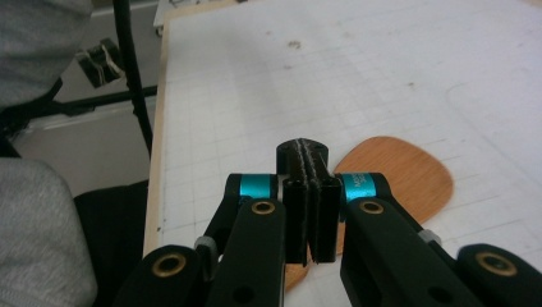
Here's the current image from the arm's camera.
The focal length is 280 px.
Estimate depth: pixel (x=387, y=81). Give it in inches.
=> 11.7
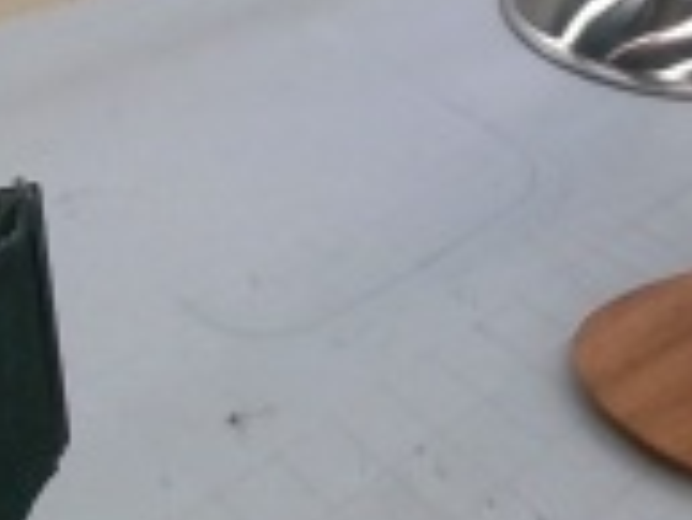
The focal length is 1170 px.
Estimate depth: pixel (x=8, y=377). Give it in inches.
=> 3.3
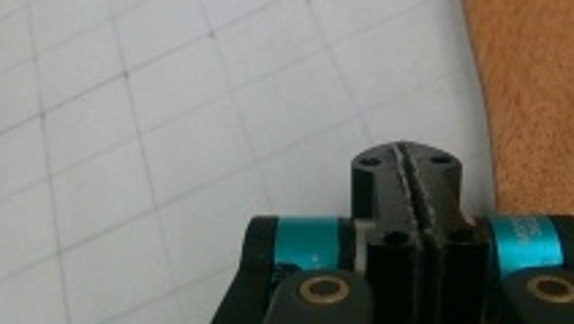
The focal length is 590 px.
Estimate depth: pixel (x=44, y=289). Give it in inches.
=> 5.1
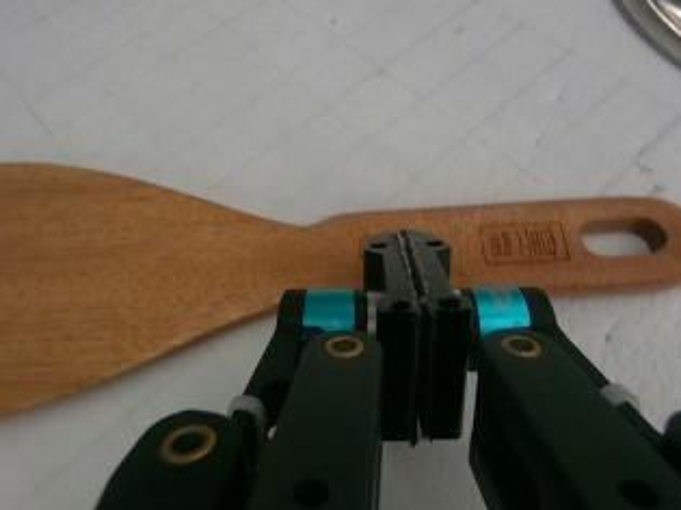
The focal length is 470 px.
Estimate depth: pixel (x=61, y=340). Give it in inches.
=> 4.7
